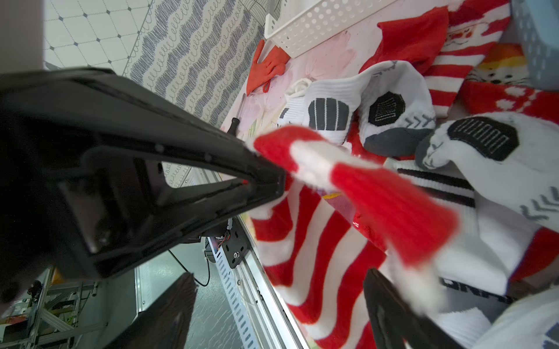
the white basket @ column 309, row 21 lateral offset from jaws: right by 5.7 cm
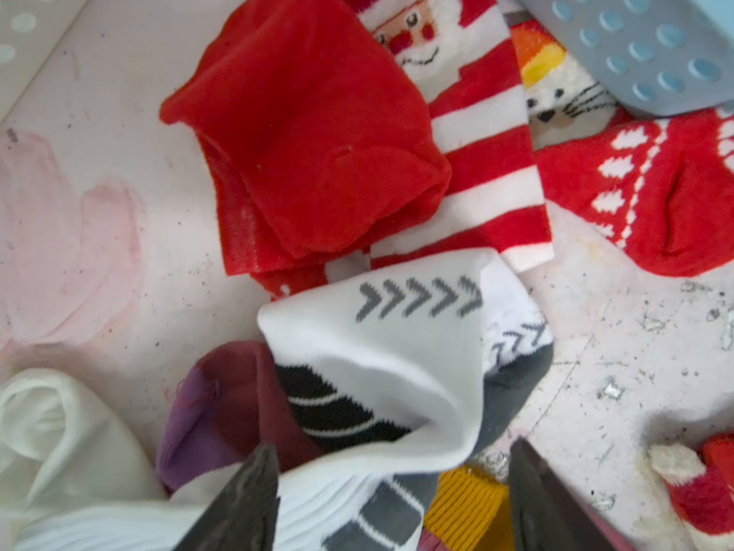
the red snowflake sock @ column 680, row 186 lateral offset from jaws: right by 12.4 cm
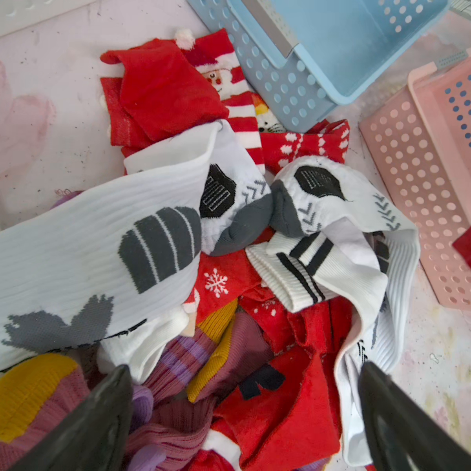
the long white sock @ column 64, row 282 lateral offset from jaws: left by 11.1 cm
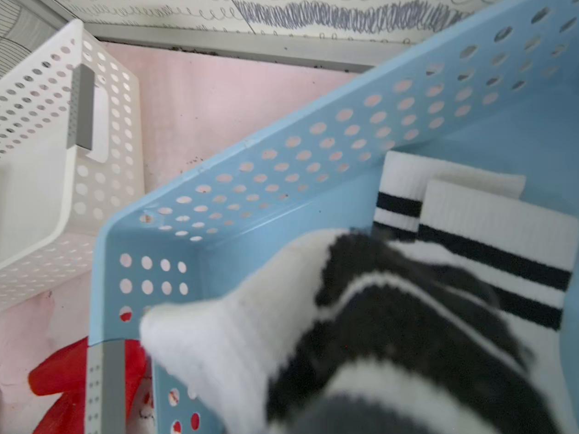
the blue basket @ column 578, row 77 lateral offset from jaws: right by 16.0 cm
